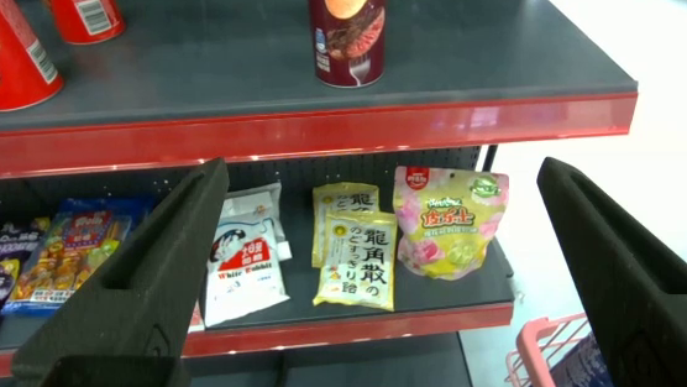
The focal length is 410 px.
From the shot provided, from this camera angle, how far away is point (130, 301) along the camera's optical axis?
7.4 centimetres

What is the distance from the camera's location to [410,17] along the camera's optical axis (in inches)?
18.64

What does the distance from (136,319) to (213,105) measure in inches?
12.42

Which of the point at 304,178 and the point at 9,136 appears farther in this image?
the point at 304,178

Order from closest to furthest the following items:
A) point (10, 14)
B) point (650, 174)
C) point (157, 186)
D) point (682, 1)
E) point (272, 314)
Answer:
point (10, 14) < point (272, 314) < point (157, 186) < point (650, 174) < point (682, 1)

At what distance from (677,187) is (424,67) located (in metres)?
1.69

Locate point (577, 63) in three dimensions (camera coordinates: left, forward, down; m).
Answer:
(-0.231, 0.392, -0.128)

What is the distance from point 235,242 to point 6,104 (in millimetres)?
406

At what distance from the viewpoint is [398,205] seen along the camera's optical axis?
63.7 cm

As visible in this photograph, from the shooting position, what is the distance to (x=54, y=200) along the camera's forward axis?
0.82 meters

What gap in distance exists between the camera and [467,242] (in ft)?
2.14

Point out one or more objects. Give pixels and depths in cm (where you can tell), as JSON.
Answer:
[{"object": "shelf", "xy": [326, 124], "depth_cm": 35.7}, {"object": "cart", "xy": [557, 356]}, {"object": "maroon can", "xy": [349, 22], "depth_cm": 32.7}]

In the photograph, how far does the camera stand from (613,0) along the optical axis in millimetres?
2578

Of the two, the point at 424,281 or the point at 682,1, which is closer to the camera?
the point at 424,281

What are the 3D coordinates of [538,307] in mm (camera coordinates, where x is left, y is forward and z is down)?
(-597, 1233, 348)

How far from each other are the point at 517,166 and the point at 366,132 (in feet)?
4.62

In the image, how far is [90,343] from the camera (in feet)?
0.21

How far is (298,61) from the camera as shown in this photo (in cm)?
41.1
